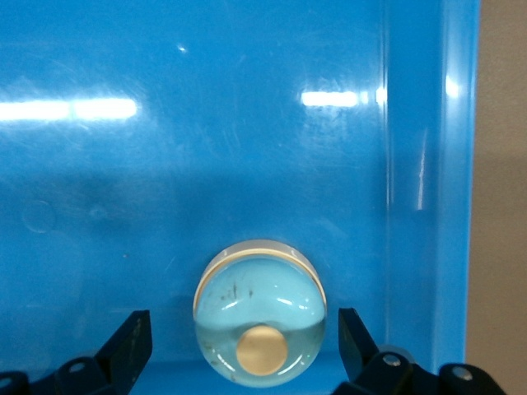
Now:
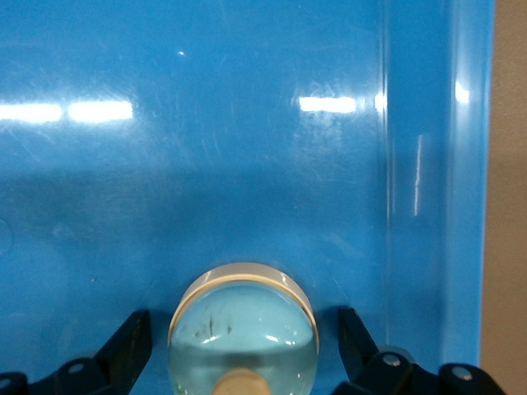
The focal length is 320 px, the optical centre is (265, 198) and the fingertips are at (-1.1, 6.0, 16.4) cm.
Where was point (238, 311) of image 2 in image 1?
[258, 278]
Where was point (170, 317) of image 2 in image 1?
[193, 289]
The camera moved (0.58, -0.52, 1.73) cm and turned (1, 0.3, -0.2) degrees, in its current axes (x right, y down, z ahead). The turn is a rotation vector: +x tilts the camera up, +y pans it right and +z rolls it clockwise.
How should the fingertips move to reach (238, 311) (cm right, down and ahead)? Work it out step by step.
In image 1: (258, 278)
Lens distortion: small
With the camera's turn undone = (258, 278) rotated by (-1, -0.3, 0.2) degrees = (256, 284)
Parallax in y = 284 - 311 = -27 px
Pixels from centre = 284 - 198 = 86 px
Depth = (focal length * move down - pixels from centre * move ahead) / parallax = (320 * (-0.52) - 86 * 1.73) / (-27) = (-166.4 - 148.78) / (-27) = -315.18 / (-27) = 11.7 cm
Right of the camera = (x - centre x) * depth / focal length = (238 - 265) * 11.7 / 320 = -1.0 cm
Down from the camera = (y - centre y) * depth / focal length = (311 - 198) * 11.7 / 320 = 4.1 cm
Offset = (right, down, depth) - fingertips = (-1.0, 4.1, 11.7) - (-1.1, 6.0, 16.4) = (0.1, -1.9, -4.7) cm
Would the fingertips close on that exact spot? no
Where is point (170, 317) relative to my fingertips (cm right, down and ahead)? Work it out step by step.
In image 1: (193, 289)
Lens distortion: small
With the camera's turn undone = (193, 289) rotated by (-1, -0.3, 0.2) degrees = (191, 295)
Parallax in y = 295 - 317 = -22 px
Pixels from centre = 295 - 198 = 97 px
Depth = (focal length * move down - pixels from centre * move ahead) / parallax = (320 * (-0.52) - 97 * 1.73) / (-22) = (-166.4 - 167.81) / (-22) = -334.21 / (-22) = 15.2 cm
Right of the camera = (x - centre x) * depth / focal length = (170 - 265) * 15.2 / 320 = -4.5 cm
Down from the camera = (y - centre y) * depth / focal length = (317 - 198) * 15.2 / 320 = 5.7 cm
Offset = (right, down, depth) - fingertips = (-4.5, 5.7, 15.2) - (-1.1, 6.0, 16.4) = (-3.4, -0.3, -1.2) cm
Would the fingertips close on that exact spot? maybe
